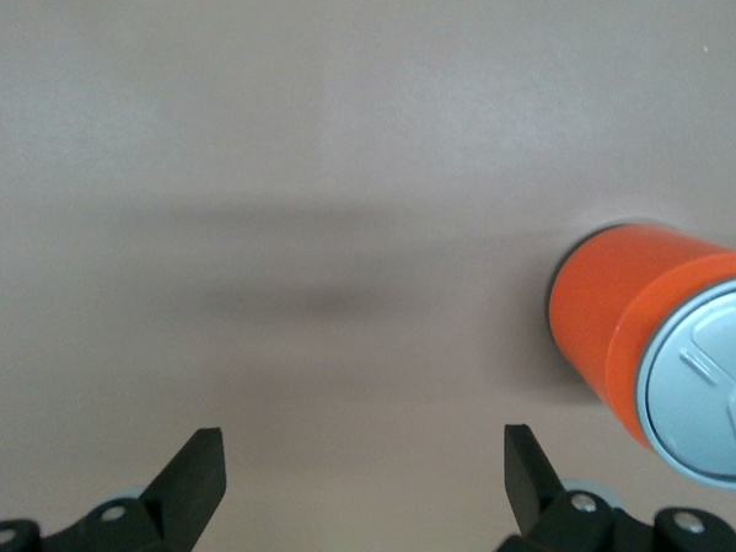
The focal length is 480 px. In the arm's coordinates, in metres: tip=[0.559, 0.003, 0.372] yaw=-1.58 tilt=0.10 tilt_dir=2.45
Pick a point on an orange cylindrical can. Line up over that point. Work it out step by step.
Orange cylindrical can: at (665, 299)
Going straight down, the gripper lands at: (403, 248)
Offset right in the image ≈ 0.198 m
Offset up in the image ≈ -0.008 m
Image right, in the arm's axes = (cos(yaw), sin(yaw)) = (cos(-1.58), sin(-1.58)) = (-0.009, -1.000)
Image up, in the arm's axes = (-sin(yaw), cos(yaw)) = (1.000, -0.009)
Move = offset right × image right + offset up × image up = 0.198 × (-0.009, -1.000) + (-0.008) × (1.000, -0.009) = (-0.010, -0.198) m
Target = tip + move = (0.559, 0.003) + (-0.010, -0.198) = (0.549, -0.195) m
Length of the move = √((-0.010)² + (-0.198)²) = 0.198 m
Lined up before the move (within 0.02 m)? 0.198 ≥ 0.02, so no
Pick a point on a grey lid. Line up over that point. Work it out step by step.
Grey lid: at (710, 385)
Going straight down, the gripper lands at: (403, 248)
Offset right in the image ≈ 0.227 m
Offset up in the image ≈ -0.067 m
Image right, in the arm's axes = (cos(yaw), sin(yaw)) = (cos(-1.58), sin(-1.58)) = (-0.009, -1.000)
Image up, in the arm's axes = (-sin(yaw), cos(yaw)) = (1.000, -0.009)
Move = offset right × image right + offset up × image up = 0.227 × (-0.009, -1.000) + (-0.067) × (1.000, -0.009) = (-0.069, -0.226) m
Target = tip + move = (0.559, 0.003) + (-0.069, -0.226) = (0.490, -0.223) m
Length of the move = √((-0.069)² + (-0.226)²) = 0.236 m
Lined up before the move (within 0.02 m)? 0.236 ≥ 0.02, so no
